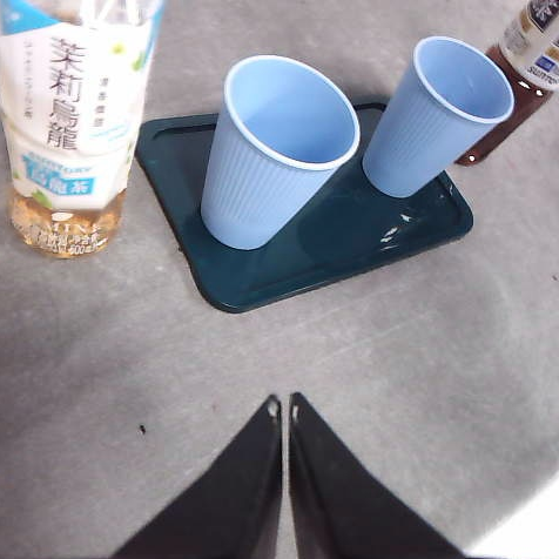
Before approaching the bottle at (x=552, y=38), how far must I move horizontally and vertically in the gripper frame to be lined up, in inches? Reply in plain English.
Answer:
Move 7.9 inches to the right and 4.0 inches up.
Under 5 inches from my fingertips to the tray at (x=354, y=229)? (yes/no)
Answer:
No
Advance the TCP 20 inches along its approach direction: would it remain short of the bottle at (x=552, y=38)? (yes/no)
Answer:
No
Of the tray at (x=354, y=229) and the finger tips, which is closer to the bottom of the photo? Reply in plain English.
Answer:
The finger tips are nearer the bottom of the photo than the tray at (x=354, y=229).
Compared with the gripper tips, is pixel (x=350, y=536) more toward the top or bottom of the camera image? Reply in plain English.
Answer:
Pixel (x=350, y=536) is nearer the bottom of the camera image than the gripper tips.
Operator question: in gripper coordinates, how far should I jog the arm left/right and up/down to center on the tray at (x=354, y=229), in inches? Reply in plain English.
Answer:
The alignment correction needed for the tray at (x=354, y=229) in the tool frame is 2.1 inches to the right and 1.6 inches down.
